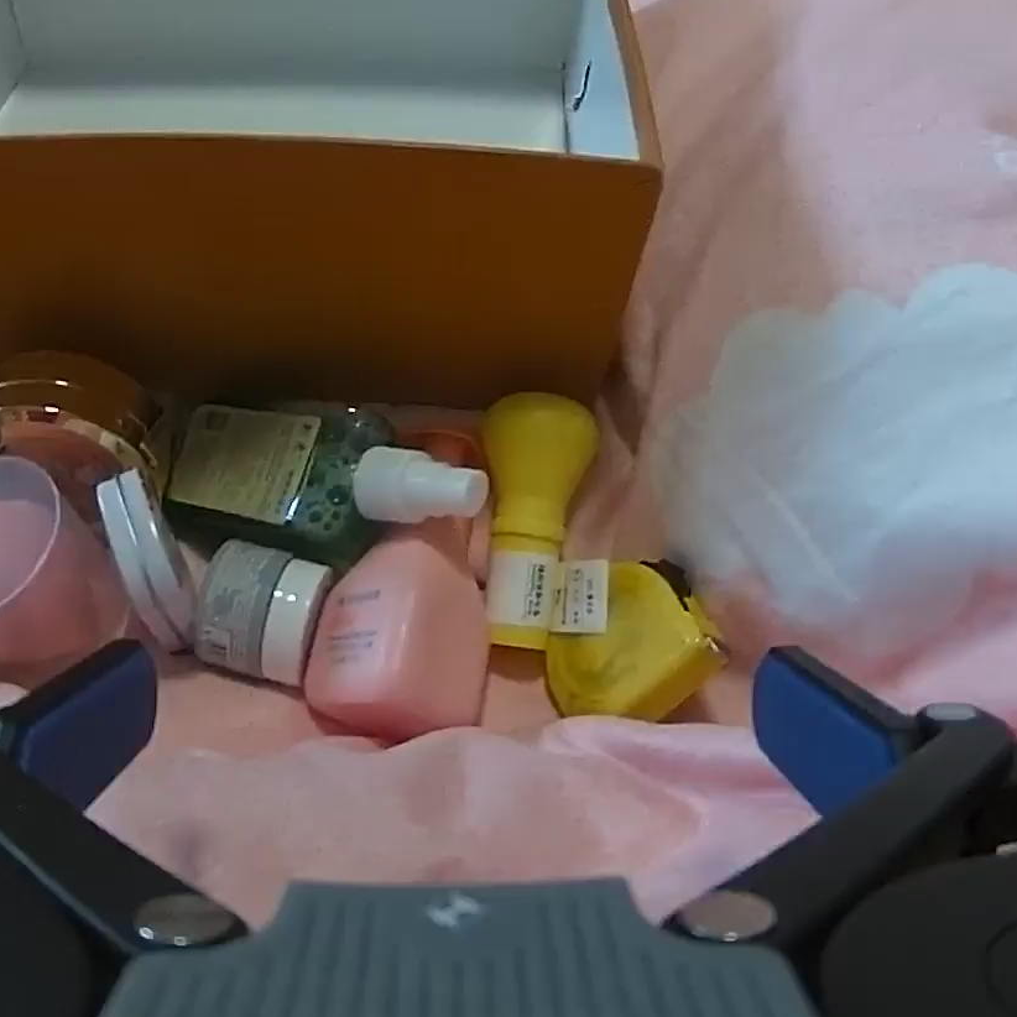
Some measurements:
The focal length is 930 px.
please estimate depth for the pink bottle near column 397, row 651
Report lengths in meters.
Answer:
0.255 meters or so.
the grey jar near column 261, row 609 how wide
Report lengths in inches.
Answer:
About 1.4 inches across.
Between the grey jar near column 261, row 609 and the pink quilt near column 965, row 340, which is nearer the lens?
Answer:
The pink quilt is in front.
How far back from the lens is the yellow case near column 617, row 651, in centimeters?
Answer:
That's 27.1 centimeters.
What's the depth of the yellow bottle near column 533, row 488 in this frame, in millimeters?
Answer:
The depth is 295 millimeters.
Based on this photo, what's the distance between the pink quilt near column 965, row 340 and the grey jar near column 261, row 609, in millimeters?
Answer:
~216 millimeters
